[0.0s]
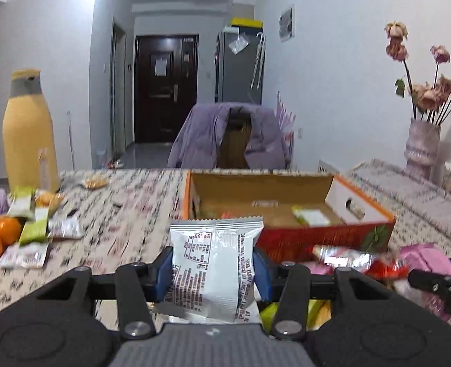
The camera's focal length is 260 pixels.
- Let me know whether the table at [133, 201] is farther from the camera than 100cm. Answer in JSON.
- {"estimate": false}
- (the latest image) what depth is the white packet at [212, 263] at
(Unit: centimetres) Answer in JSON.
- {"estimate_cm": 13.7}
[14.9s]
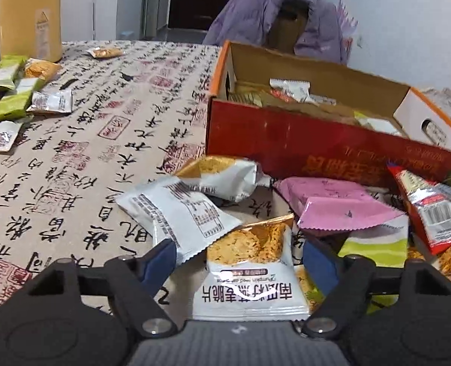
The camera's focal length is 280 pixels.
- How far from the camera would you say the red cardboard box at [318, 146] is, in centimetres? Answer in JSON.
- {"estimate_cm": 22.7}
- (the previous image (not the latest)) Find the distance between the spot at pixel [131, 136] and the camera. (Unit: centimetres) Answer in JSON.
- {"estimate_cm": 446.1}
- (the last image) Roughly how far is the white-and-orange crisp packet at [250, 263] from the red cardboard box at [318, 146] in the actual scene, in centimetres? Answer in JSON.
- {"estimate_cm": 12.6}
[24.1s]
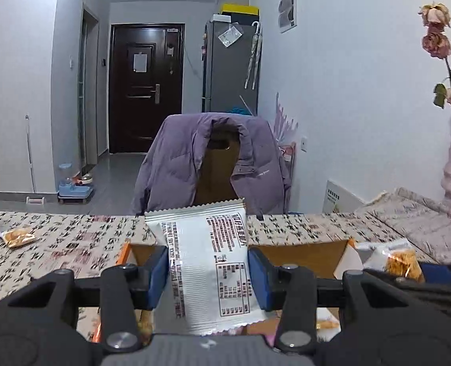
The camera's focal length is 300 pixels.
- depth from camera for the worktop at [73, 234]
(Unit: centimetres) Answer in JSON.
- {"estimate_cm": 51.6}
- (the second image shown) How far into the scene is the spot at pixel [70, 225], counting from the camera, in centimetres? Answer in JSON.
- {"estimate_cm": 18.5}
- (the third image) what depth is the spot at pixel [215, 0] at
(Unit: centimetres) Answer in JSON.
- {"estimate_cm": 395.5}
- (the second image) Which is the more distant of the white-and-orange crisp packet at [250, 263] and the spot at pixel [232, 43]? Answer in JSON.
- {"estimate": "spot at pixel [232, 43]"}
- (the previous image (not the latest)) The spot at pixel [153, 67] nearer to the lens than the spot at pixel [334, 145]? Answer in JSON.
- {"estimate": false}
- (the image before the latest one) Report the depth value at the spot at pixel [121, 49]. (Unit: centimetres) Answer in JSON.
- {"estimate_cm": 53.8}
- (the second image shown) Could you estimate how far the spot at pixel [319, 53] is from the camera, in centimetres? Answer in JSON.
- {"estimate_cm": 105.5}
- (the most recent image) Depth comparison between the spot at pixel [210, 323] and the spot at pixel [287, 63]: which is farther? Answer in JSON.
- {"estimate": "spot at pixel [287, 63]"}
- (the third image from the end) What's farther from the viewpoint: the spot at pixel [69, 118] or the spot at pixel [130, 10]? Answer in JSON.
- {"estimate": "spot at pixel [130, 10]"}
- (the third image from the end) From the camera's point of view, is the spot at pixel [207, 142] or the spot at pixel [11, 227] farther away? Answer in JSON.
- {"estimate": "spot at pixel [207, 142]"}
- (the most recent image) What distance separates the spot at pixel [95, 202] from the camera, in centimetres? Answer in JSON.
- {"estimate_cm": 253.4}
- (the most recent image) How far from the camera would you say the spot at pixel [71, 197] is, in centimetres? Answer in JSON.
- {"estimate_cm": 245.4}
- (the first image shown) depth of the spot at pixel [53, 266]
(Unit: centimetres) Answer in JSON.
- {"estimate_cm": 29.4}
